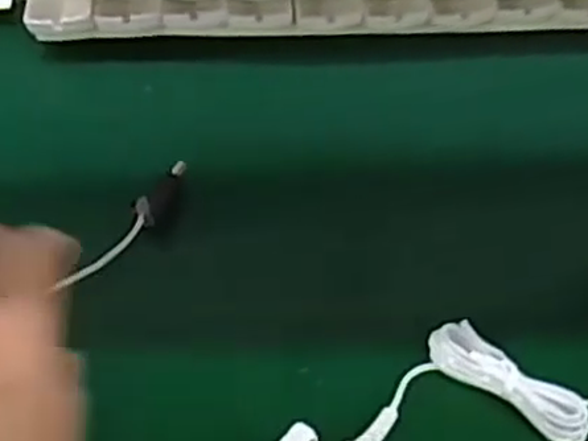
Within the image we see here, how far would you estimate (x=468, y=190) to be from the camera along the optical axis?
21.68 inches

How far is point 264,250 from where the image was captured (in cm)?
57.2

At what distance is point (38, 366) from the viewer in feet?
0.930

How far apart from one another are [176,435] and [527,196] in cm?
25.1

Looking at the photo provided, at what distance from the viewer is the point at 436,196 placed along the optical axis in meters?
0.559

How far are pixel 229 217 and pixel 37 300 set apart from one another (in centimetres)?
28.2

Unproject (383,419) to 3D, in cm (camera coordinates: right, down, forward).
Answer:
(3.9, 8.7, 38.3)

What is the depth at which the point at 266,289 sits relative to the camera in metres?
0.565

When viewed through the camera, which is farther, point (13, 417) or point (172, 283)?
point (172, 283)

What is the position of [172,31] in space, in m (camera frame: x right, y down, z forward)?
(-0.073, -0.113, 0.532)

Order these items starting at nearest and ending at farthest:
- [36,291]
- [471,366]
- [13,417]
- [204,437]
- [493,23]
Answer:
[13,417] < [36,291] < [471,366] < [204,437] < [493,23]

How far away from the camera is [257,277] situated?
56.7 centimetres

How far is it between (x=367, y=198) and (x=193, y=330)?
14.1 cm

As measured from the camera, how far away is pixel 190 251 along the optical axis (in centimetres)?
57.1

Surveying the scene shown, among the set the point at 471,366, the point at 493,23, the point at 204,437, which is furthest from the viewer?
the point at 493,23

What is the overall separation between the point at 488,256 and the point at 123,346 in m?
0.229

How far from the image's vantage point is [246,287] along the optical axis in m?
0.565

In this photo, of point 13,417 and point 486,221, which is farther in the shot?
point 486,221

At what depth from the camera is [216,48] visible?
57.6cm

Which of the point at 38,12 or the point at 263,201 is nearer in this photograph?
the point at 38,12

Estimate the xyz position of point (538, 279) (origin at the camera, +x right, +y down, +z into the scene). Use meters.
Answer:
(0.143, 0.035, 0.516)

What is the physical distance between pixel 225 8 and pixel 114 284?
18.4 centimetres

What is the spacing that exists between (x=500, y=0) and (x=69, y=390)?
373 mm
